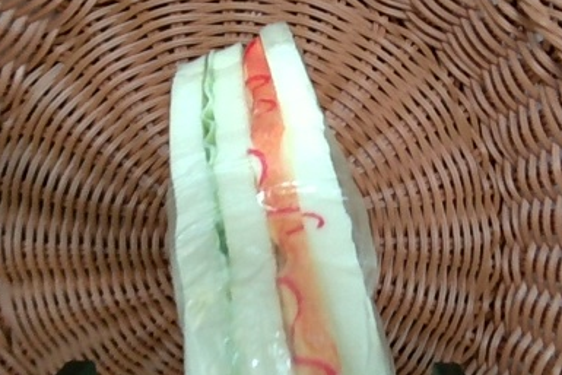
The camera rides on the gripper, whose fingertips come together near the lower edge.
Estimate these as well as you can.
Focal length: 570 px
distance, fingertips to the sandwich seen at column 278, row 286 (millimetres) = 35
the basket seen at column 13, row 126 left/right from fingers (millimetres; count right as positive) = -110
the basket seen at column 13, row 126 distance along gripper axis (millimetres) = 81
